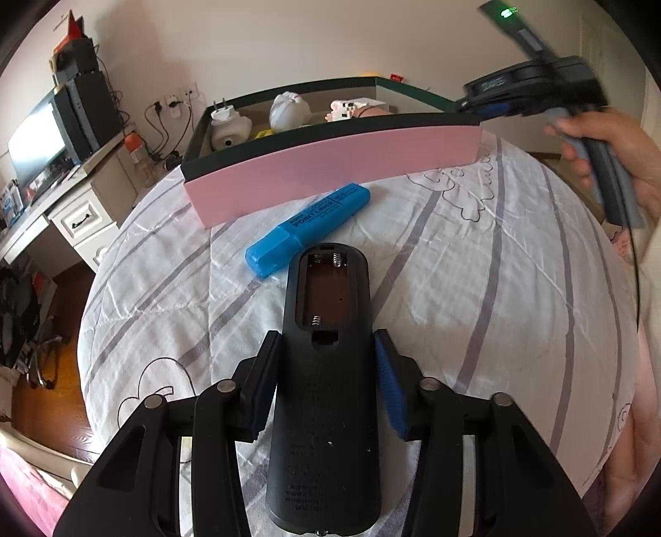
depth order the glossy blue plastic marker at (x=307, y=229) vs the matt black plastic remote at (x=326, y=396) - farther - The glossy blue plastic marker
straight-line distance pixel (x=537, y=307) to the matt black plastic remote at (x=326, y=396) - 0.135 m
camera depth of pixel (x=349, y=219) - 0.178 m
farther from lens, pixel (x=348, y=403) or pixel (x=403, y=279) - Pixel (x=403, y=279)
range to pixel (x=537, y=307) - 0.115 m
pixel (x=203, y=127) or pixel (x=400, y=65) farther away - Pixel (x=400, y=65)
